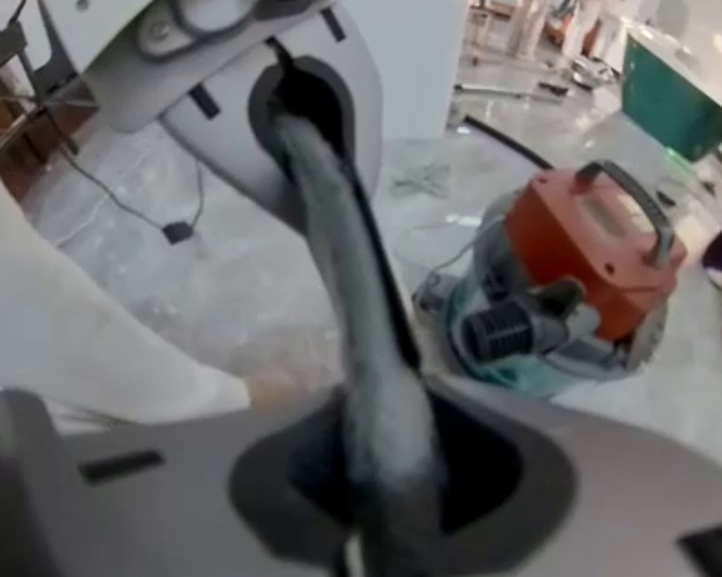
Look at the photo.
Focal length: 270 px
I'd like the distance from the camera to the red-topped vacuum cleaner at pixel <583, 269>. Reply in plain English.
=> The distance between the lens and the red-topped vacuum cleaner at pixel <583, 269> is 7.6 inches.
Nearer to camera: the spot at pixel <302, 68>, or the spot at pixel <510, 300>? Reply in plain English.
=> The spot at pixel <302, 68> and the spot at pixel <510, 300> differ in depth, and the closer of them is the spot at pixel <302, 68>.
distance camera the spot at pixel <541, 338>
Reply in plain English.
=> The camera sees the spot at pixel <541, 338> at a depth of 8.2 inches.
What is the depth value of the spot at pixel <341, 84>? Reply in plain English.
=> The spot at pixel <341, 84> lies at roughly 4.3 inches from the camera.
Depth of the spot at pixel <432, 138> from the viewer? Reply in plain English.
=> Relative to the camera, the spot at pixel <432, 138> sits at a depth of 40.2 inches.
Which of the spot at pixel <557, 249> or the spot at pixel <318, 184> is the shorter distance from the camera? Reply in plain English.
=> Comparing how far the spot at pixel <557, 249> and the spot at pixel <318, 184> are from the camera, the nearer is the spot at pixel <318, 184>.
